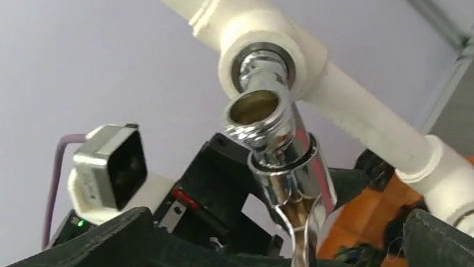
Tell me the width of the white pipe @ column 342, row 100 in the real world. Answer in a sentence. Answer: In reality, the white pipe @ column 342, row 100 is 24 mm wide.
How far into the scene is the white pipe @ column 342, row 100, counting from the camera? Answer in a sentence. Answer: The camera sees the white pipe @ column 342, row 100 at a depth of 228 mm.
